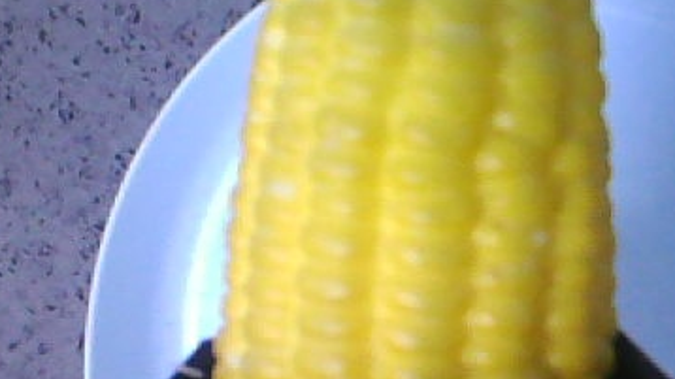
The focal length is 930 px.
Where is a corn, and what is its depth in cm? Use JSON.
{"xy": [415, 336], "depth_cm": 8.2}
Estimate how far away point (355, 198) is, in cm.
8.4
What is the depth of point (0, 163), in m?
0.244
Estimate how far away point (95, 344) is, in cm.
21.1
